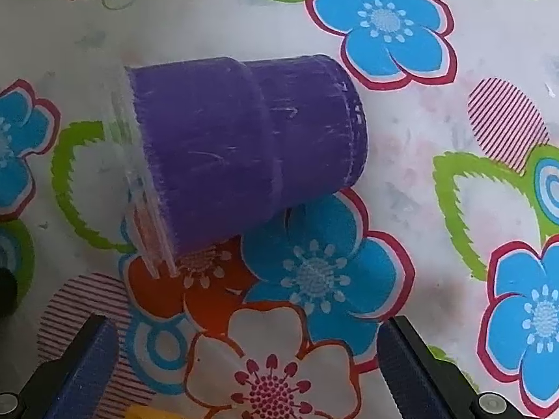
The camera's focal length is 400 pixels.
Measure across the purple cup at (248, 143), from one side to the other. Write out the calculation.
Physical size: about 5.5 cm
Edge pixels: (224, 57), (270, 219)
Size in pixels = sqrt((270 - 224)^2 + (219 - 57)^2) = 168 px
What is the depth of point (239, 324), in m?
0.154
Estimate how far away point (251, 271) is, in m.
0.160
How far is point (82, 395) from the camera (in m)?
0.088
